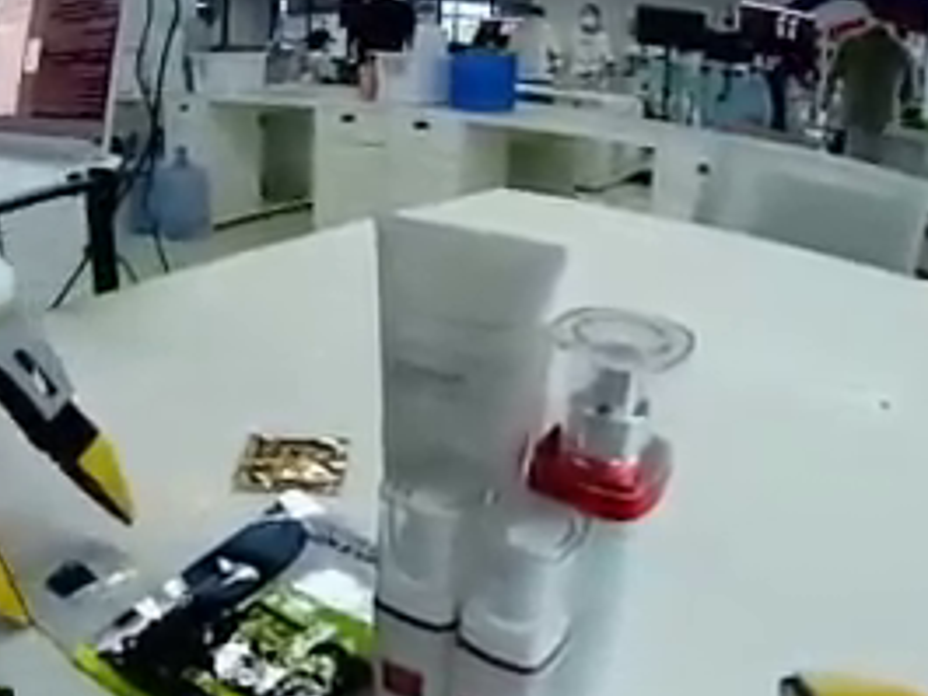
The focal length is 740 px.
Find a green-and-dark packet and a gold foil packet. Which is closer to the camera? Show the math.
Green-and-dark packet: at (225, 645), depth ≈ 29.3 cm
Gold foil packet: at (292, 463), depth ≈ 43.8 cm
Comparison: 29.3 < 43.8
Answer: green-and-dark packet
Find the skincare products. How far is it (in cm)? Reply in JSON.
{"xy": [506, 522], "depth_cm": 19.1}
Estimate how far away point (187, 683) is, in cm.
27.0
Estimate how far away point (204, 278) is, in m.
0.773
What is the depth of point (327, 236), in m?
0.945
